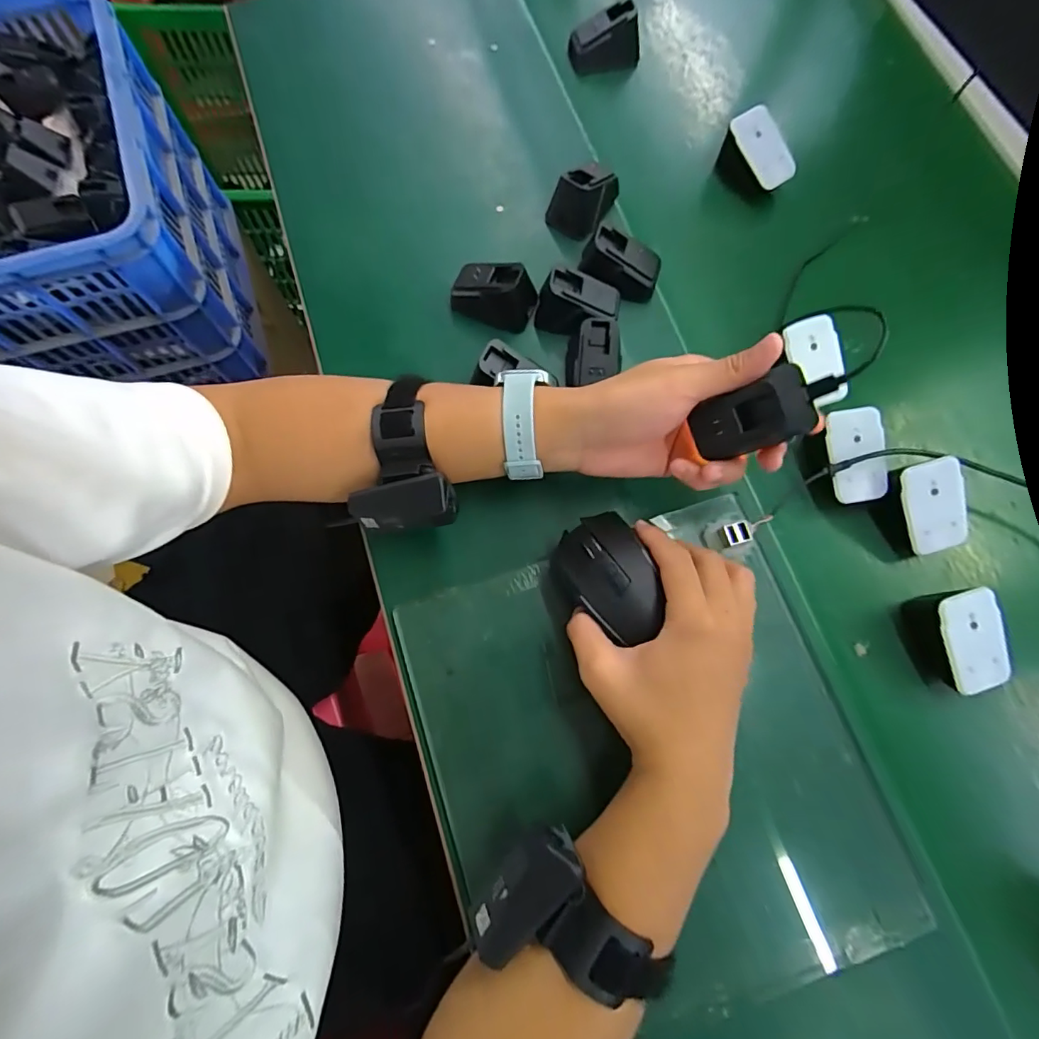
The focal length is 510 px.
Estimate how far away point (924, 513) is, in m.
0.357
